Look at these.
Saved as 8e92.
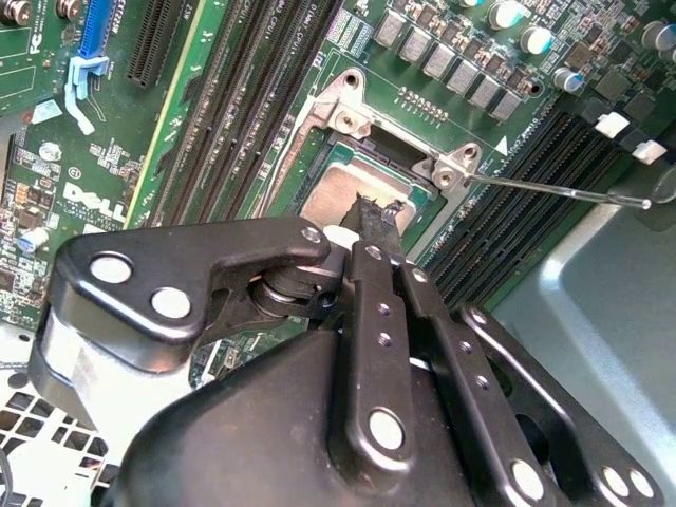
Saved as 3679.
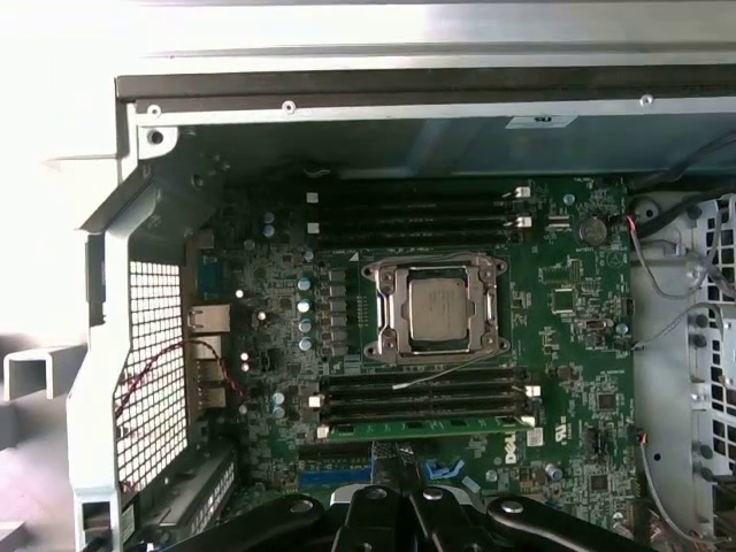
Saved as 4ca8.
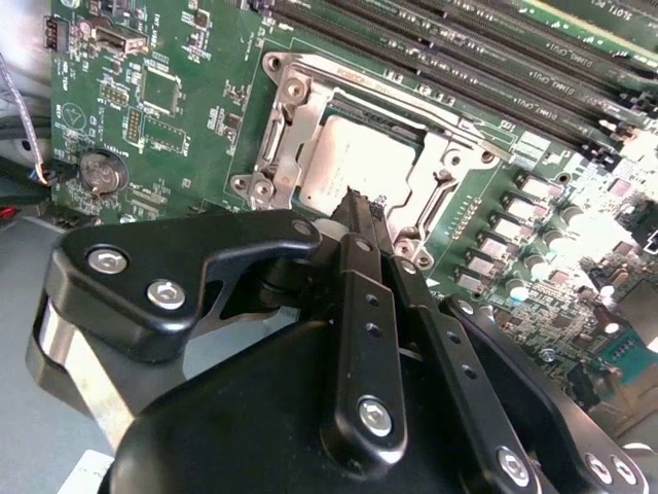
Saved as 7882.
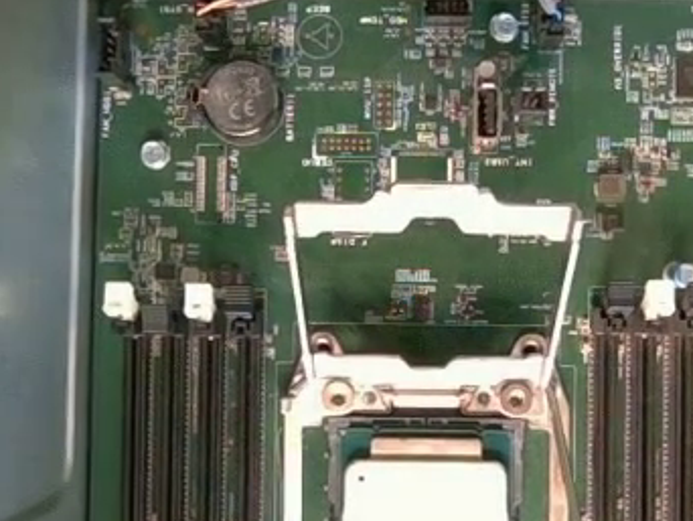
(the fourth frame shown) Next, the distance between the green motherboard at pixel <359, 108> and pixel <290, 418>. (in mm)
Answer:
86 millimeters.
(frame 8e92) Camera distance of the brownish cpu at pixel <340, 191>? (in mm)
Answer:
170 millimeters.
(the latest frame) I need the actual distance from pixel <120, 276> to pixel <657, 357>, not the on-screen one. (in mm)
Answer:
145 millimeters.
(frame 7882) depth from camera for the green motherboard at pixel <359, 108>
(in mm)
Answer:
221 millimeters.
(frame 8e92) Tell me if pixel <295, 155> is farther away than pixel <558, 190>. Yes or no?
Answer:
Yes.
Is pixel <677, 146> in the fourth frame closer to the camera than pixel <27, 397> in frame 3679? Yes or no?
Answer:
Yes.
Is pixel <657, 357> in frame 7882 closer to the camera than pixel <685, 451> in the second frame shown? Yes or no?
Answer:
Yes.
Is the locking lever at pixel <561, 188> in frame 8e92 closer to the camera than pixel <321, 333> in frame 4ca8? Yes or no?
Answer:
No.
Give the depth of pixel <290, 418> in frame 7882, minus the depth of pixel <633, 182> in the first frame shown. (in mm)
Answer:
38 millimeters.
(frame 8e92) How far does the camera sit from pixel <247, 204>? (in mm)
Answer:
179 millimeters.
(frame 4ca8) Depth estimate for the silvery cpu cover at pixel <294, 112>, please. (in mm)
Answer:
166 millimeters.
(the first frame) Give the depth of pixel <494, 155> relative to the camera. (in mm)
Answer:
170 millimeters.
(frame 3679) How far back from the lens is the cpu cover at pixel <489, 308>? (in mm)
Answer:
318 millimeters.
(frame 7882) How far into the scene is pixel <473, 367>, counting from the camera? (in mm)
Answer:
202 millimeters.
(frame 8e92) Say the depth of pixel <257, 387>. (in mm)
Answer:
65 millimeters.
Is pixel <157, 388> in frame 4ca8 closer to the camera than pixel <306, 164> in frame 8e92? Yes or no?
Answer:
Yes.
